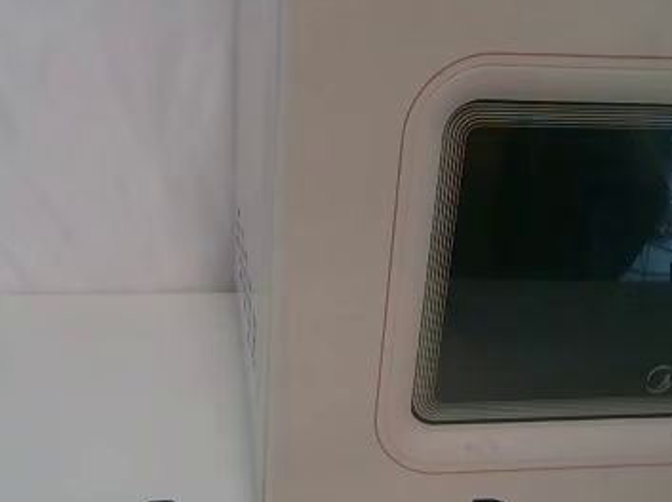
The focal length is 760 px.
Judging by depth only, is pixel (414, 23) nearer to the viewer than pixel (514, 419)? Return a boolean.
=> True
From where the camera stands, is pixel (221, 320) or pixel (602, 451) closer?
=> Pixel (602, 451).
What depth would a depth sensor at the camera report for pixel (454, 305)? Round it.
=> About 27 centimetres.
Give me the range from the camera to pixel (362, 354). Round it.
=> About 27 centimetres.
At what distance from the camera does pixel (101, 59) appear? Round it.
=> About 50 centimetres.
